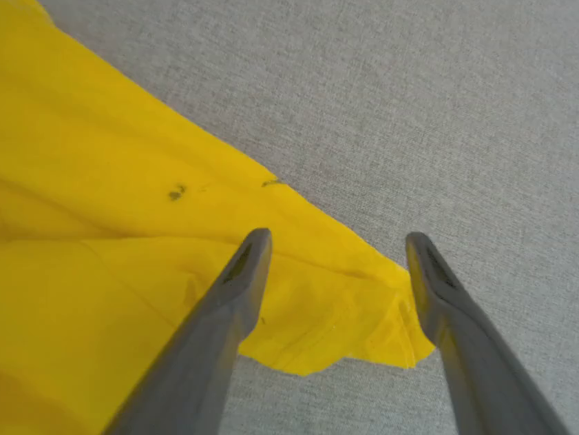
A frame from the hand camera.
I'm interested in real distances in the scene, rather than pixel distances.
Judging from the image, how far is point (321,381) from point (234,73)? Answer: 132 mm
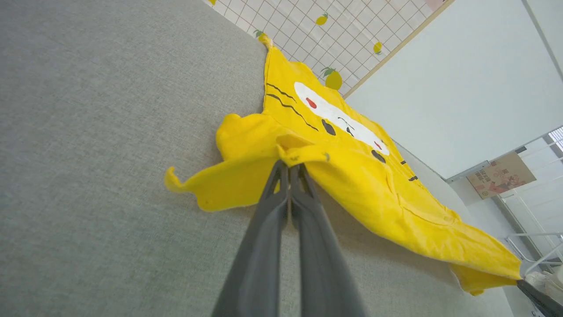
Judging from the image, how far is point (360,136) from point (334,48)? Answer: 604 mm
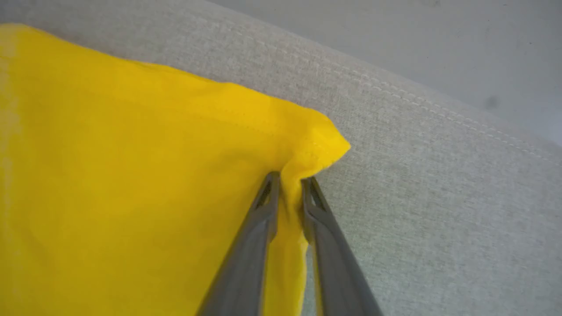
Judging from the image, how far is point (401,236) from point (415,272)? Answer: 22 mm
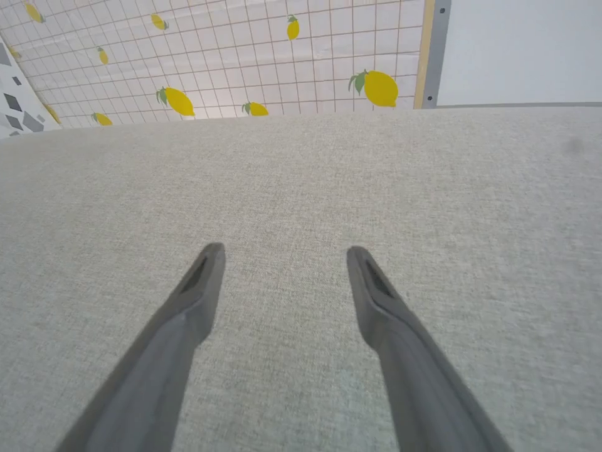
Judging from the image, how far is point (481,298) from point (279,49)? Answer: 785 mm
